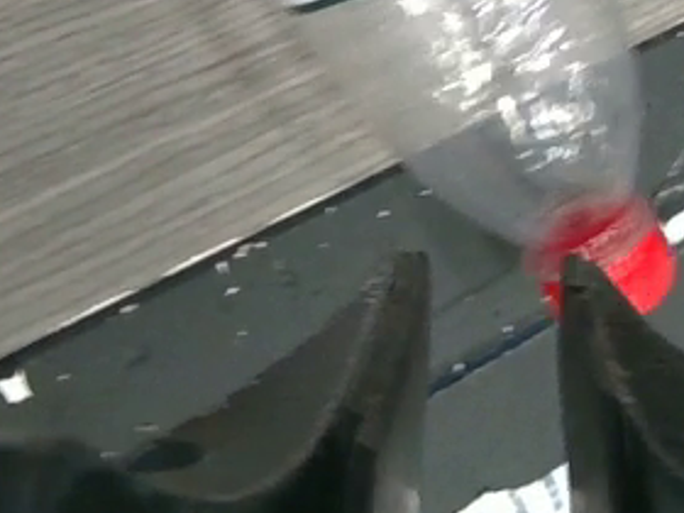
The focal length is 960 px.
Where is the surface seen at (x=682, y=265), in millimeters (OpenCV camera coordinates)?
(99, 3, 269)

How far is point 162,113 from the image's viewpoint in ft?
0.726

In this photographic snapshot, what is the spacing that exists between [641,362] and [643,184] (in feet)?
0.577

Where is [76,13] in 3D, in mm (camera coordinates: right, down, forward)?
(-55, -52, 210)

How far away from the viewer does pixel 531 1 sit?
0.535ft

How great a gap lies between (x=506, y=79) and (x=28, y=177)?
10.9 centimetres

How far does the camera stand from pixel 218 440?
0.083 m

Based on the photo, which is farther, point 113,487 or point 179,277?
point 179,277

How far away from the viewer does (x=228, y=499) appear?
0.158 ft

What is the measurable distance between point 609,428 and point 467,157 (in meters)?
0.099

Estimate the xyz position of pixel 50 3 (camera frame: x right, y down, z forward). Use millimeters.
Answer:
(-60, -53, 208)

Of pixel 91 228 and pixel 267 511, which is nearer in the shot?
pixel 267 511

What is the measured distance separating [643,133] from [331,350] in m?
0.177

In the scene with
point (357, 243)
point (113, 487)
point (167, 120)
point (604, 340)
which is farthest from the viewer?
point (357, 243)

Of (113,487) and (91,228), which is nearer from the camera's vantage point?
(113,487)

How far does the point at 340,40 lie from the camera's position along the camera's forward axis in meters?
0.171

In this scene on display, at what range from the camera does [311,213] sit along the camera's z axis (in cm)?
23.8

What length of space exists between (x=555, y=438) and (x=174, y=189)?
0.423ft

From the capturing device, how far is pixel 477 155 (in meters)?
0.176

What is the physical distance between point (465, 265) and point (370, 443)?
167 millimetres

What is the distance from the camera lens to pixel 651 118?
0.837 ft

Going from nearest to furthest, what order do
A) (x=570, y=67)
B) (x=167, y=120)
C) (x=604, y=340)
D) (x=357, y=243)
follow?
(x=604, y=340)
(x=570, y=67)
(x=167, y=120)
(x=357, y=243)

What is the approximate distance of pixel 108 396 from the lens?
0.238 metres
